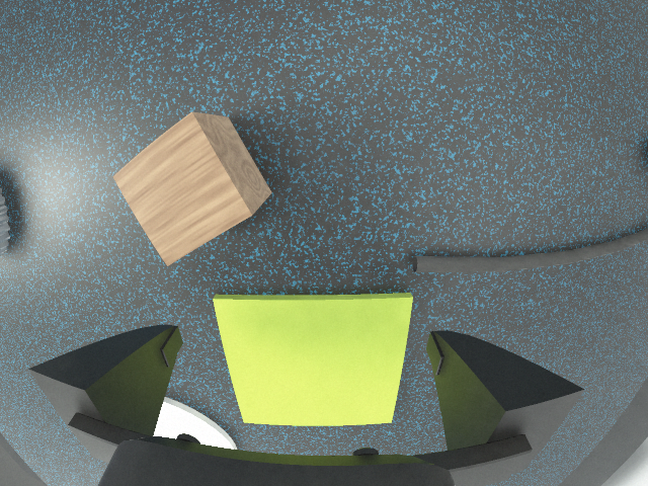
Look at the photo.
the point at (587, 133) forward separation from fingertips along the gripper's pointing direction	2.6 cm.
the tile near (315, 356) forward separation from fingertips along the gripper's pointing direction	1.6 cm.
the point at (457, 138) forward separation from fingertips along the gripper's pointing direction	2.4 cm.
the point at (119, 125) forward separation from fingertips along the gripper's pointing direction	2.3 cm.
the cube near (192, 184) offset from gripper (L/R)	2.6 cm left.
